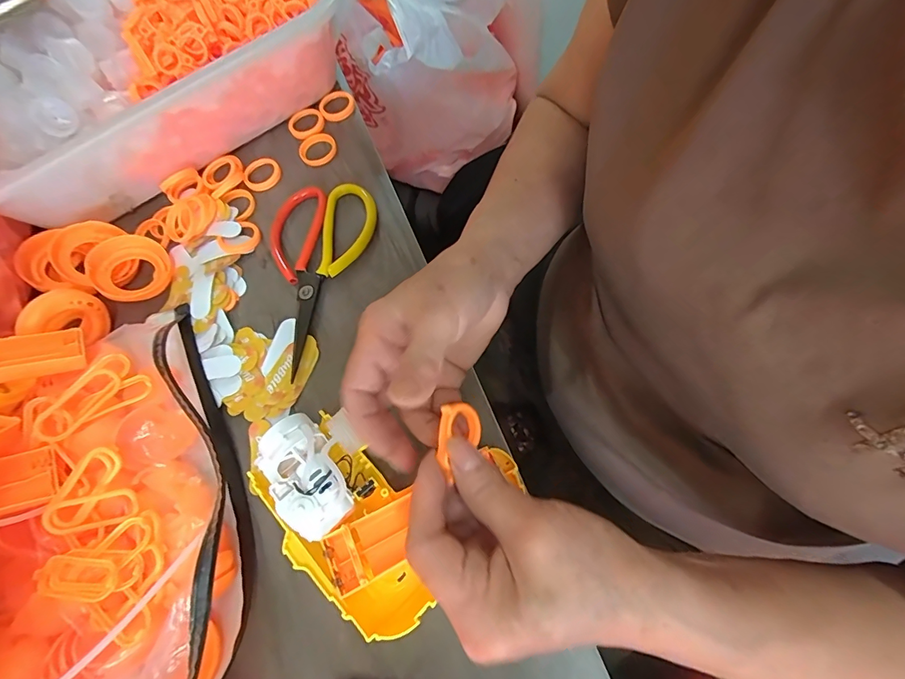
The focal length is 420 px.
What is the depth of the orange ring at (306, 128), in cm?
41.9
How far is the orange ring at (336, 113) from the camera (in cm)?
42.6
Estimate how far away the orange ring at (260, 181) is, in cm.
40.3
